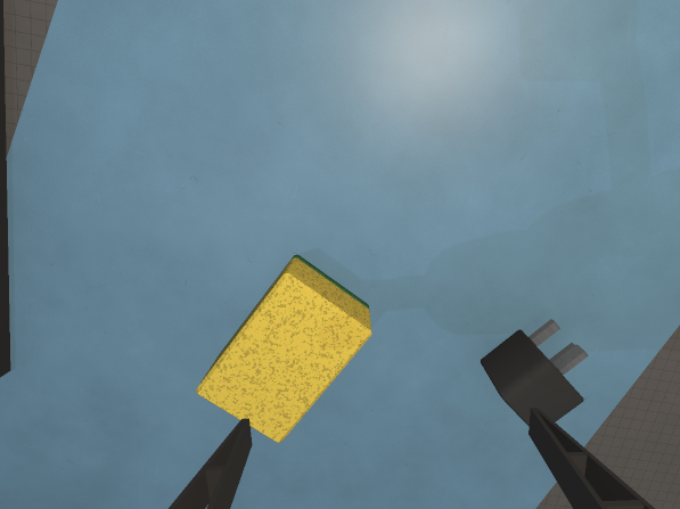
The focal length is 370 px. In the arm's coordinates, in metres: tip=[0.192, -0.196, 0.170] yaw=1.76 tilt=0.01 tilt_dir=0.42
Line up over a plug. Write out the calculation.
Plug: at (534, 374)
Spot straight below the gripper: (375, 313)
Gap right in the picture ≈ 0.085 m
Gap up in the picture ≈ -0.021 m
Picture right, in the arm's axes = (cos(yaw), sin(yaw)) = (cos(1.76), sin(1.76)) = (-0.188, 0.982)
Picture up, in the arm's axes = (-sin(yaw), cos(yaw)) = (-0.982, -0.188)
Move = gap right × picture right + gap up × picture up = 0.085 × (-0.188, 0.982) + (-0.021) × (-0.982, -0.188) = (0.005, 0.087) m
Goal = tip + move = (0.192, -0.196) + (0.005, 0.087) = (0.197, -0.109) m
Length of the move = √(0.005² + 0.087²) = 0.087 m
Already lined up (within 0.02 m)? 0.087 ≥ 0.02, so no
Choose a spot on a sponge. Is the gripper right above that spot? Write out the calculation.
Sponge: at (287, 350)
Spot straight below the gripper: (375, 313)
Gap right in the picture ≈ -0.050 m
Gap up in the picture ≈ -0.003 m
Picture right, in the arm's axes = (cos(yaw), sin(yaw)) = (cos(1.76), sin(1.76)) = (-0.188, 0.982)
Picture up, in the arm's axes = (-sin(yaw), cos(yaw)) = (-0.982, -0.188)
Move = gap right × picture right + gap up × picture up = -0.050 × (-0.188, 0.982) + (-0.003) × (-0.982, -0.188) = (0.012, -0.049) m
Goal = tip + move = (0.192, -0.196) + (0.012, -0.049) = (0.204, -0.245) m
Length of the move = √(0.012² + (-0.049)²) = 0.050 m
Lined up (within 0.02 m)? 0.050 ≥ 0.02, so no
